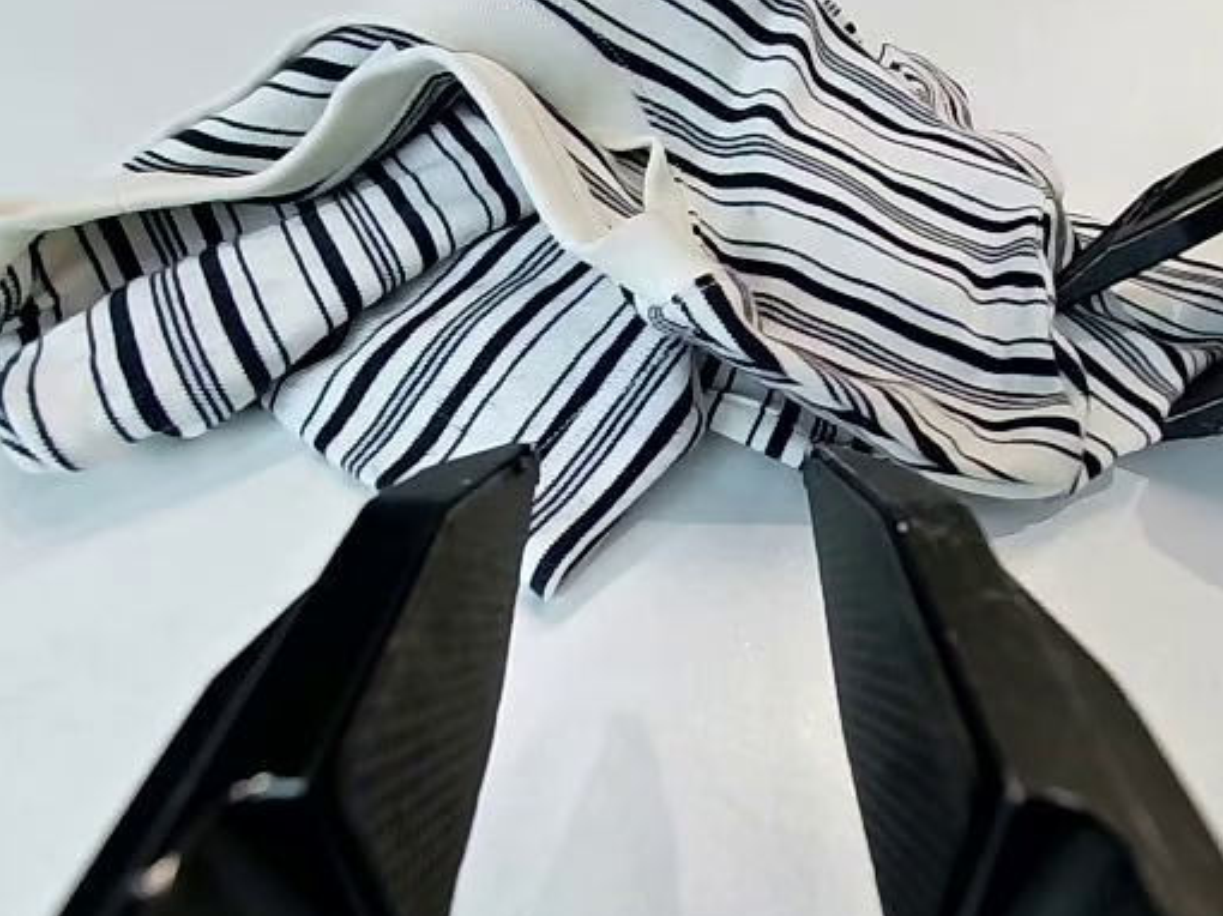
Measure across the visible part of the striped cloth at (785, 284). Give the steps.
Real span ≈ 25.4 cm
Opposite edges: (169, 132), (1183, 383)
Apparent span = √((1183 − 169)² + (383 − 132)²) = 1045 px
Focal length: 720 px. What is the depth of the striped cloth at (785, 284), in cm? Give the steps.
Depth = focal length × real span / apparent span = 720 × 25.4 / 1045 = 17.5 cm
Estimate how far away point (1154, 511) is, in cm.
18.2
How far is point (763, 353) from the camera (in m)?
0.14
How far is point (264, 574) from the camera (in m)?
0.14
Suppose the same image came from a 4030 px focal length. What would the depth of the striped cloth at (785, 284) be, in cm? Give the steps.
Depth = focal length × real span / apparent span = 4030 × 25.4 / 1045 = 98.0 cm
